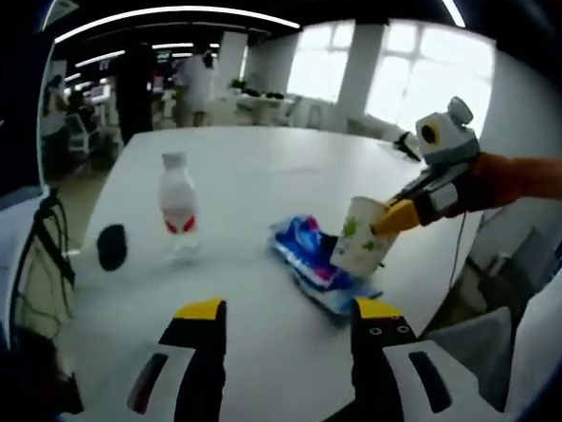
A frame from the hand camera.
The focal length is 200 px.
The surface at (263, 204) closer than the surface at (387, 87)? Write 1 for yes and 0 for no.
1
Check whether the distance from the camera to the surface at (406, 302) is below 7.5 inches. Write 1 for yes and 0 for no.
0
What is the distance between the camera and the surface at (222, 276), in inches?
I'd say 11.5 inches.
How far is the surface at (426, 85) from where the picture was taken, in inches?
Looks like 68.0 inches.
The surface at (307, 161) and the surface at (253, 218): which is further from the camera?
Farther: the surface at (307, 161)
